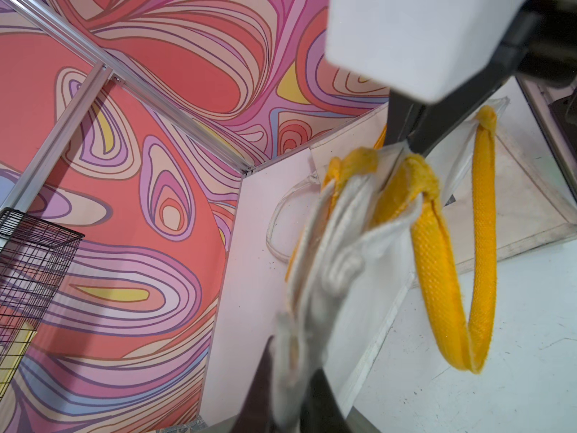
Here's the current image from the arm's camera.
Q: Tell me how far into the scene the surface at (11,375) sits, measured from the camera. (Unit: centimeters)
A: 28.7
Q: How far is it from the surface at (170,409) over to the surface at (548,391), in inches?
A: 26.7
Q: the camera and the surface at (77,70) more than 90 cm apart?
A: Nope.
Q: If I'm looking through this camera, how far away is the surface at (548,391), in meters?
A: 0.270
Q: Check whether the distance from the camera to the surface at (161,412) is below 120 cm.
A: Yep.
